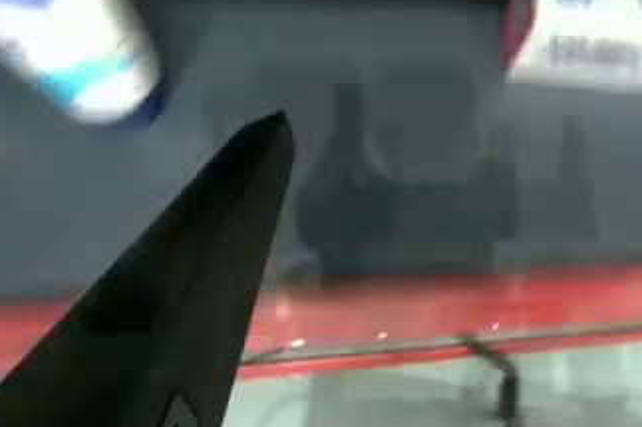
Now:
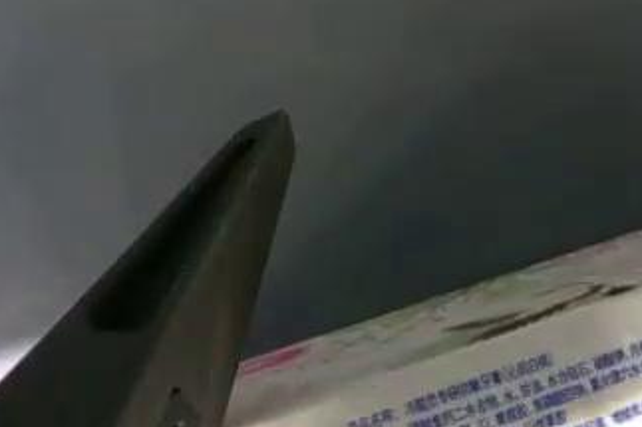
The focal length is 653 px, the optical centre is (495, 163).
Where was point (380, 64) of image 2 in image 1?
out of view
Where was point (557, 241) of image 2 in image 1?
out of view
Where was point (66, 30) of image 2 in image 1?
out of view
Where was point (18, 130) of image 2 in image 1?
out of view
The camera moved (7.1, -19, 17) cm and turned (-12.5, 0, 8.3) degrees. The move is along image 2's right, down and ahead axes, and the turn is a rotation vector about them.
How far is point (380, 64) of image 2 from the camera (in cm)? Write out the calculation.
In image 1: out of view, so can't triangulate
Depth ≈ 16.1 cm
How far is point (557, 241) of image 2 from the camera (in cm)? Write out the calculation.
In image 1: out of view, so can't triangulate
Depth ≈ 16.6 cm
